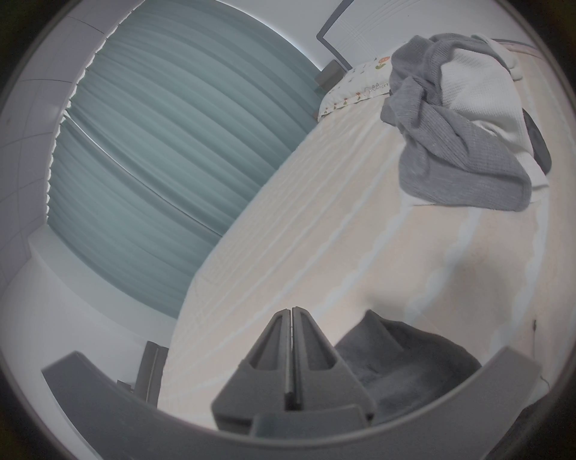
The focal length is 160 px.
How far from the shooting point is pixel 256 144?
114.5 centimetres

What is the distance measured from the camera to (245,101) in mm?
975

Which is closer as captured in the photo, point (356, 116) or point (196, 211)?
point (356, 116)

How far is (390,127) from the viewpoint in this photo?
0.865 ft

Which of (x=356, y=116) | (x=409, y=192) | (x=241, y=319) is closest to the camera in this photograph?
(x=409, y=192)

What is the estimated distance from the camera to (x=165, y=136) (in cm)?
92.9

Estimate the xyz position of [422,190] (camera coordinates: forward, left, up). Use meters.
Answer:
(0.131, -0.145, 0.043)

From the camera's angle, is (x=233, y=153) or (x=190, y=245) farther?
(x=190, y=245)

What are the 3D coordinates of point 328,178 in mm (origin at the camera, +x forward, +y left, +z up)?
(359, -98, 125)

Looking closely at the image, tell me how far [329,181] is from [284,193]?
22.3 cm

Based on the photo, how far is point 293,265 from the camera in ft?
0.883

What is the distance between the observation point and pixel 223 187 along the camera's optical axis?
4.014 ft

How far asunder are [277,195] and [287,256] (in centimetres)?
36.4

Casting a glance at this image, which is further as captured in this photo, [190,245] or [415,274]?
[190,245]

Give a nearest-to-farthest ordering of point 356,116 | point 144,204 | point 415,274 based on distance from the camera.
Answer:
1. point 415,274
2. point 356,116
3. point 144,204

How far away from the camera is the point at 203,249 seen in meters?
1.406

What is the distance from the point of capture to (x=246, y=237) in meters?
0.587

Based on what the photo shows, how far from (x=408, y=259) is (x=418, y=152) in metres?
0.124

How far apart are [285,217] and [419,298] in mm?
347

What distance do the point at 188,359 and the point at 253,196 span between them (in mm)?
1192

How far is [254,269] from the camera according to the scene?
376mm

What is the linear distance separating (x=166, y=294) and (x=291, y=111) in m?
2.369

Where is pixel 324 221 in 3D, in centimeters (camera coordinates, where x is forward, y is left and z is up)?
(27.5, -6.6, 1.5)
